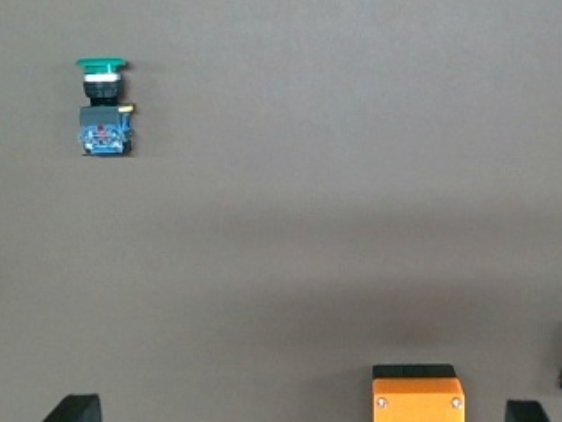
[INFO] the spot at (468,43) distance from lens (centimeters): 55
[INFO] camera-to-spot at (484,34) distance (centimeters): 55
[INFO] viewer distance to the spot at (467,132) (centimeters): 56
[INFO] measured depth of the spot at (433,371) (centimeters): 59
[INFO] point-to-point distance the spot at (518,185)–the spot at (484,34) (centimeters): 13
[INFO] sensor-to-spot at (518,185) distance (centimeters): 56
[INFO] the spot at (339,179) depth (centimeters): 58
